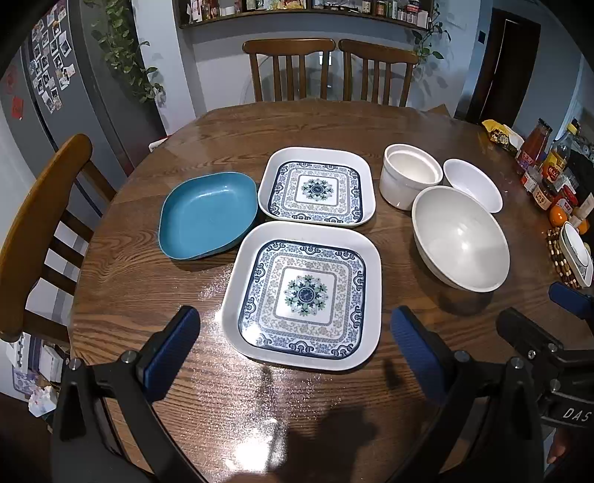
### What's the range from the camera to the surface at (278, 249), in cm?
That's 25.4cm.

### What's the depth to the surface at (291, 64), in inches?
The depth is 34.5in.

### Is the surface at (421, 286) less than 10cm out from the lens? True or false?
False

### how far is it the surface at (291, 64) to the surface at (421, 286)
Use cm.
Just about 115.0cm.

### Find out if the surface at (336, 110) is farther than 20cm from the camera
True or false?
True

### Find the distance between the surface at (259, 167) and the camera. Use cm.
Roughly 34.5cm.

